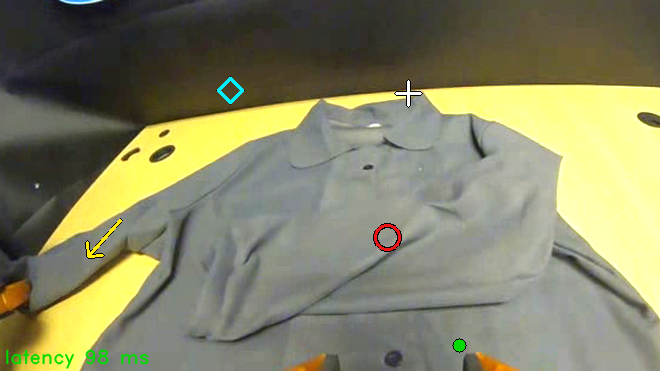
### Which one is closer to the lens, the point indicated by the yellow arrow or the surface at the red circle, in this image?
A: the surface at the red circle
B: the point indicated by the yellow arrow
A

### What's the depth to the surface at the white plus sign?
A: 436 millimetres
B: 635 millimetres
B

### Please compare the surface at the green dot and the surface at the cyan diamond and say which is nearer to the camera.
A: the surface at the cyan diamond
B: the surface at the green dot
B

